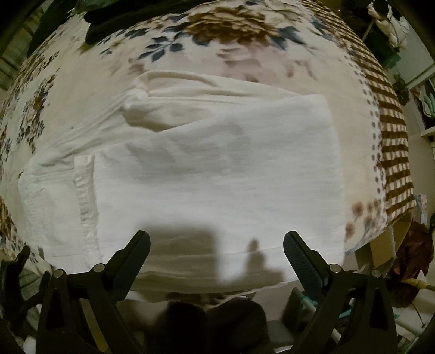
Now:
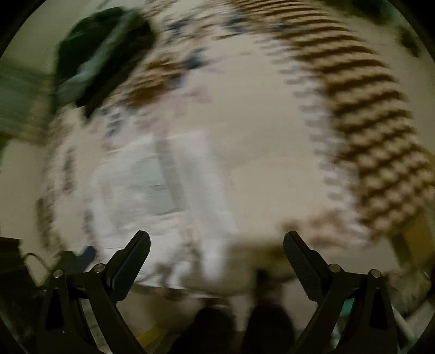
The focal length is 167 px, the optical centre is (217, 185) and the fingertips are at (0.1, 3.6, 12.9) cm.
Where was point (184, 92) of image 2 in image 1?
[289, 56]
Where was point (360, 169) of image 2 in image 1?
[388, 177]
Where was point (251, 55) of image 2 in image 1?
[341, 62]
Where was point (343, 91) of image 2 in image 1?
[387, 122]
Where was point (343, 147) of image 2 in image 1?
[383, 159]
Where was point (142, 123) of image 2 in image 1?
[224, 60]
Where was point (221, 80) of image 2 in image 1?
[322, 68]
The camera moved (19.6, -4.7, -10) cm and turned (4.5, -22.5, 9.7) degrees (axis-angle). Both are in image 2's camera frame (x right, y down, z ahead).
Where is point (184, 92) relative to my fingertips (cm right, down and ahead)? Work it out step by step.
Match in image 1: (289, 56)
Lens distortion: too large to triangulate
Depth ~ 25.1 cm
Right of the camera ~ -5.7 cm
Down from the camera ~ -16.1 cm
From the fingertips = (right, down, depth) - fingertips = (-5.7, -16.1, 25.1) - (0.1, 3.6, 12.9) = (-5.8, -19.7, 12.2) cm
Between the fingers? no
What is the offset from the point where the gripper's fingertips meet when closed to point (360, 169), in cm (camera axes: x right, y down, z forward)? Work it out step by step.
Match in image 1: (388, 177)
Lens distortion: too large to triangulate
Depth ~ 15.3 cm
Right of the camera ~ 18.2 cm
Down from the camera ~ -2.1 cm
From the fingertips = (right, down, depth) - fingertips = (18.2, -2.1, 15.3) - (0.1, 3.6, 12.9) = (18.1, -5.7, 2.4) cm
Between the fingers? no
